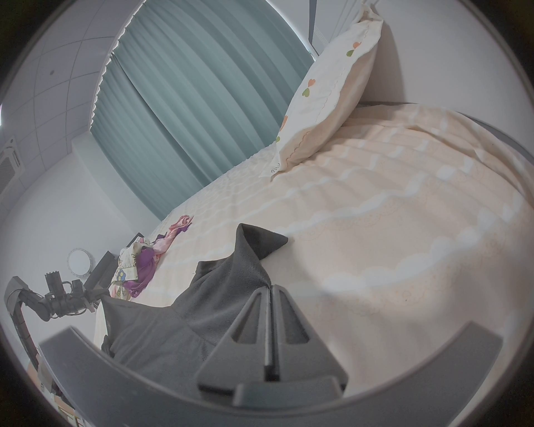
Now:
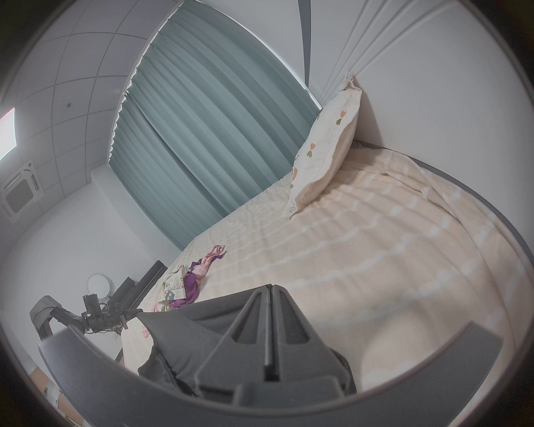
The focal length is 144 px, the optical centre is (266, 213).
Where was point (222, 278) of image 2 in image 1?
[177, 257]
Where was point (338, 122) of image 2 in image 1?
[349, 53]
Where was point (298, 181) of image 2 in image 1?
[287, 130]
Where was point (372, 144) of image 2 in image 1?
[388, 101]
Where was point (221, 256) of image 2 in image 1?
[185, 228]
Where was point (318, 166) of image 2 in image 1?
[317, 108]
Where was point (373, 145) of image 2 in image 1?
[389, 102]
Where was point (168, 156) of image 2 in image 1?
[148, 118]
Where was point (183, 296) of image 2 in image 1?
[135, 277]
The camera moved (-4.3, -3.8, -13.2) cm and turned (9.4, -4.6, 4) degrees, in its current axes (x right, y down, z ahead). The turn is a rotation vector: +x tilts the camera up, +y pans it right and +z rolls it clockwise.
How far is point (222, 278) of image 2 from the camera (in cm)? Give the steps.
Same point in image 1: (177, 257)
Lens distortion: too large to triangulate
Depth by eye ≈ 45.2 cm
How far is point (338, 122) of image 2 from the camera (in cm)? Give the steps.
Same point in image 1: (349, 53)
Lens distortion: too large to triangulate
Depth by eye ≈ 31.9 cm
